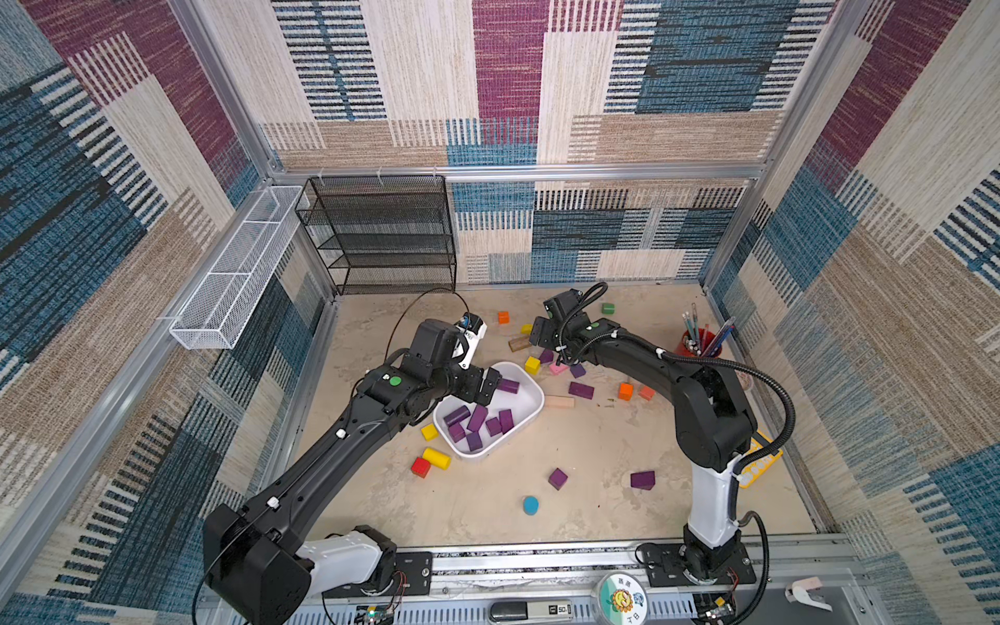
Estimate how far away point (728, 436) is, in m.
0.53
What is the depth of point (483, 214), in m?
1.08
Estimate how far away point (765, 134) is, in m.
0.91
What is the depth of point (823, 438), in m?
0.83
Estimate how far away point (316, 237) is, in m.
1.11
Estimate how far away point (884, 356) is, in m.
0.69
